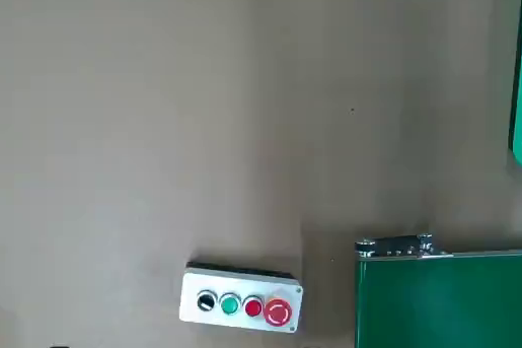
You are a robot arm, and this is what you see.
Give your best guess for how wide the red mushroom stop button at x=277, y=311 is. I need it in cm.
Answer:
approximately 3.8 cm
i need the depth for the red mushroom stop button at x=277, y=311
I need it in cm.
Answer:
approximately 54.0 cm
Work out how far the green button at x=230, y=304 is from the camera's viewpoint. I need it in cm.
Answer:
approximately 54.8 cm
